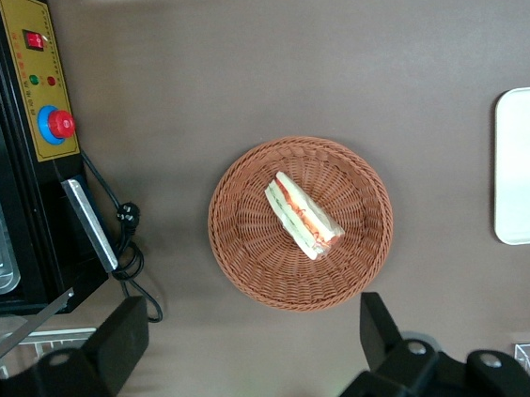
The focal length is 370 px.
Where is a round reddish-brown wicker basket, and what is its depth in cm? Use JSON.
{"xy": [224, 228], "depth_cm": 59.3}
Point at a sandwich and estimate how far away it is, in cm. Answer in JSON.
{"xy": [303, 217], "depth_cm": 53.3}
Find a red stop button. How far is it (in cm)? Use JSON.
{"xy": [62, 124], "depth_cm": 53.7}
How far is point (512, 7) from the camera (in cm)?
55.9
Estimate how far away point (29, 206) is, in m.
0.483
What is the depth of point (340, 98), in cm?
59.1
